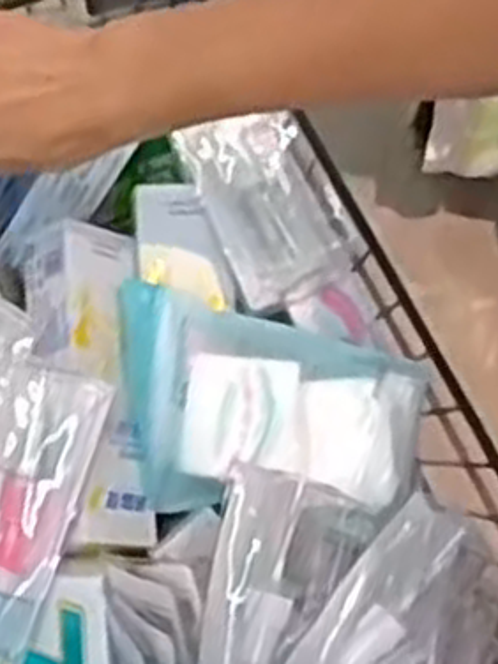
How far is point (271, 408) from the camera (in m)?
0.690
